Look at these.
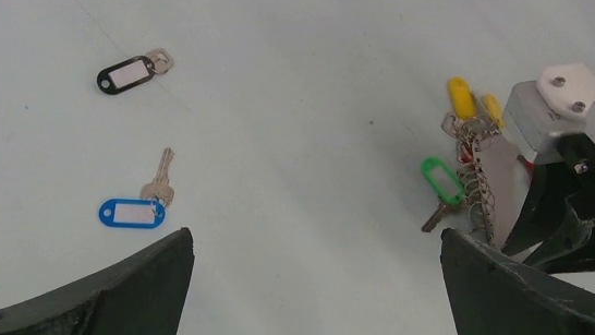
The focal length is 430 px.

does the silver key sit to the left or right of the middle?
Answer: left
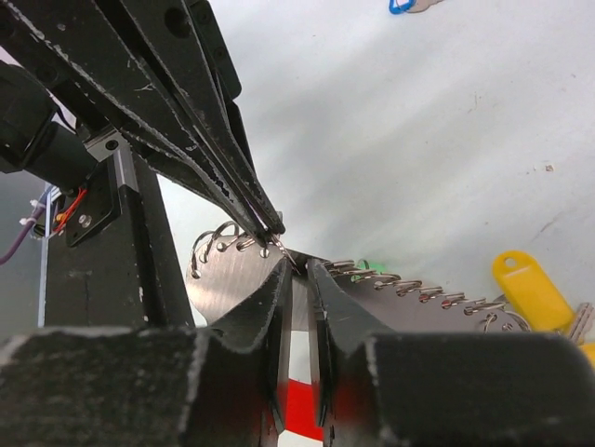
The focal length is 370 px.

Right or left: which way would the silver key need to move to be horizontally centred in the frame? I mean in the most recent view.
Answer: left
